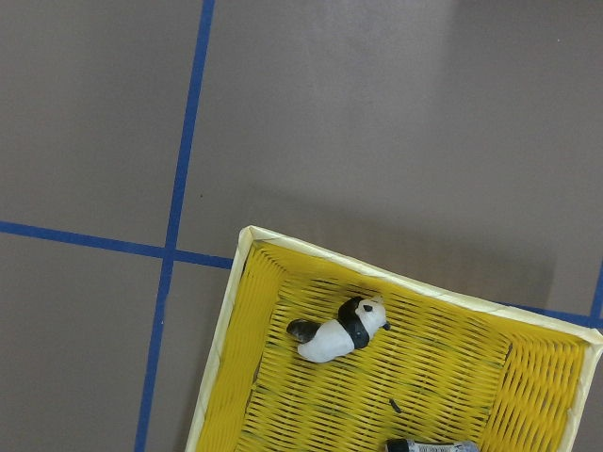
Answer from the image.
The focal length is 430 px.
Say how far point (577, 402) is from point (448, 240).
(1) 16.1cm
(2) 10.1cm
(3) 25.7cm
1
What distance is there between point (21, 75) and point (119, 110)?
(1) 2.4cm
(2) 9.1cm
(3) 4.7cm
2
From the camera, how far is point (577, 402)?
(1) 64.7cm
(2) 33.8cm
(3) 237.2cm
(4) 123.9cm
2
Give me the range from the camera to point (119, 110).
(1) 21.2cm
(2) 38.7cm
2
